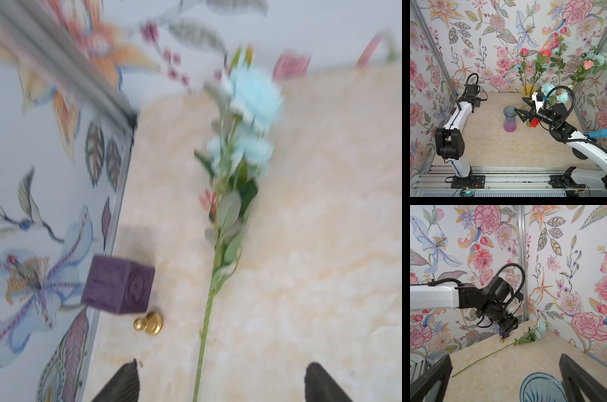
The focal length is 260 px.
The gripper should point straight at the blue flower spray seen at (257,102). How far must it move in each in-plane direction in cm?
3.3 right, 7.6 up
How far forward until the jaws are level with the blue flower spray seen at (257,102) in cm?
21.2
